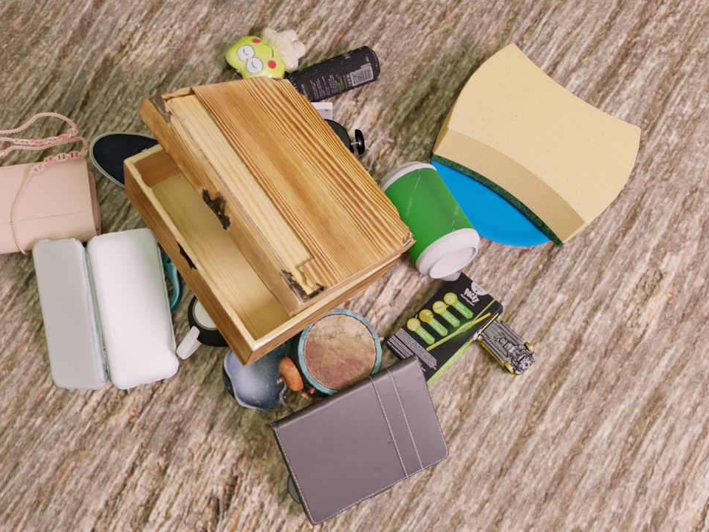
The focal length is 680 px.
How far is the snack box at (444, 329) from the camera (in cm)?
93.4
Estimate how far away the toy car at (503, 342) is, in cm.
94.4
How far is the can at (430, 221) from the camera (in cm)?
87.8
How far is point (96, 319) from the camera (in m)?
0.855
